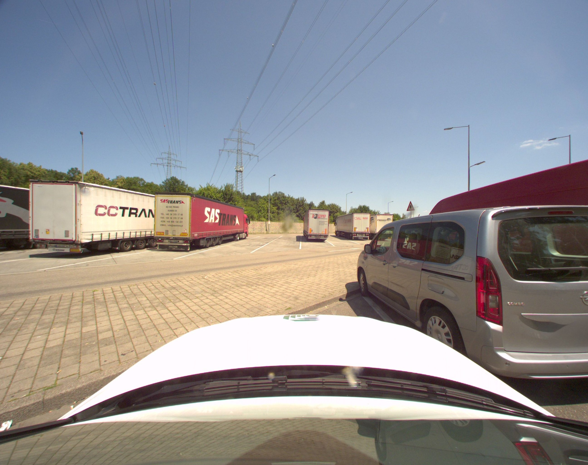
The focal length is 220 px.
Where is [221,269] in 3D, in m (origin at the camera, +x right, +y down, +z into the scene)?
(-2.91, 1.45, 8.40)

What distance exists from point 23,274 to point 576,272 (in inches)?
553

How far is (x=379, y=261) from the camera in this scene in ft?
13.8

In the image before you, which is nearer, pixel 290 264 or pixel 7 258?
pixel 290 264

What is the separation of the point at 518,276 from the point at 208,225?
60.4 ft

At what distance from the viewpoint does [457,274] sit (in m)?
2.27

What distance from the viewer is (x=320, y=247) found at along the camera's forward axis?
831 inches

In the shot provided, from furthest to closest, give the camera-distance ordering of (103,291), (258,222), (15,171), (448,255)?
(15,171) > (258,222) > (103,291) > (448,255)

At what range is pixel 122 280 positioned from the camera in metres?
6.76

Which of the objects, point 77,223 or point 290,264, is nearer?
point 290,264

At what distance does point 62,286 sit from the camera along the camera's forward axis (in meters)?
6.06

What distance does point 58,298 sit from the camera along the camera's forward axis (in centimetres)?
454

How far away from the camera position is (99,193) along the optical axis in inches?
494

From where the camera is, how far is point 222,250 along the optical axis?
54.8ft

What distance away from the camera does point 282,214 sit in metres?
54.1

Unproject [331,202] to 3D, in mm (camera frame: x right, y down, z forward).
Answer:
(11208, -9431, 73722)

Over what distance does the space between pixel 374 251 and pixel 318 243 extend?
69.0ft

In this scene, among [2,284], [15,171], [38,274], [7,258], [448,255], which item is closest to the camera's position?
[448,255]

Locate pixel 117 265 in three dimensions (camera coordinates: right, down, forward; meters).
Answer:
(-8.22, 1.53, 10.01)

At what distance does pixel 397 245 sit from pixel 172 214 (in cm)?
1537

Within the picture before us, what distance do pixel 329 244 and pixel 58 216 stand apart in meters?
20.2

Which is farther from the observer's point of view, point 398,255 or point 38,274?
point 38,274

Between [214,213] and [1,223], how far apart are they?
39.6 feet
